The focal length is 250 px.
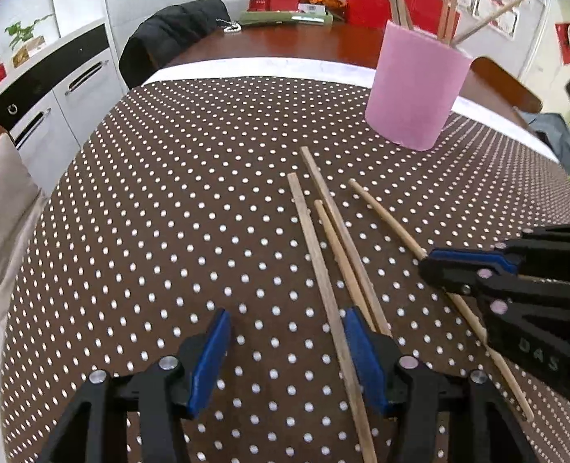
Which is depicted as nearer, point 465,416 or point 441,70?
point 465,416

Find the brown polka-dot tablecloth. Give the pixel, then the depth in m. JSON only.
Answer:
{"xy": [161, 220], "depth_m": 0.152}

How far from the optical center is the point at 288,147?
19.6cm

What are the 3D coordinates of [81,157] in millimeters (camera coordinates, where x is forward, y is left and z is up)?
(188, 206, 79)

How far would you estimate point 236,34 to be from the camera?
44.6cm

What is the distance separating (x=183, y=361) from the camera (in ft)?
0.247

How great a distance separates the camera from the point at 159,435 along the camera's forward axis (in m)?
0.041

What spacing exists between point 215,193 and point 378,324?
130 millimetres

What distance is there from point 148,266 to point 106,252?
3.7 cm

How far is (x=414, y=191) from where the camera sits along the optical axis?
0.588ft

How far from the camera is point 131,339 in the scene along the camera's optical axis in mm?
111

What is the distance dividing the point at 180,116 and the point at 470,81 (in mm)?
687

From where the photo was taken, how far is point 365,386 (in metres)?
0.077

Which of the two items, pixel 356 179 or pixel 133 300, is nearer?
pixel 133 300

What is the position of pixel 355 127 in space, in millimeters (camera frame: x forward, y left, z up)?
(221, -67, 101)

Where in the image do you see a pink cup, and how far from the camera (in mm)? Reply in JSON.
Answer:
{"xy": [416, 94], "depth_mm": 167}

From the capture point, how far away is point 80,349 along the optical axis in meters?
0.101

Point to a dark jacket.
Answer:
[173,28]

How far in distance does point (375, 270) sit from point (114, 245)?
16.6 cm
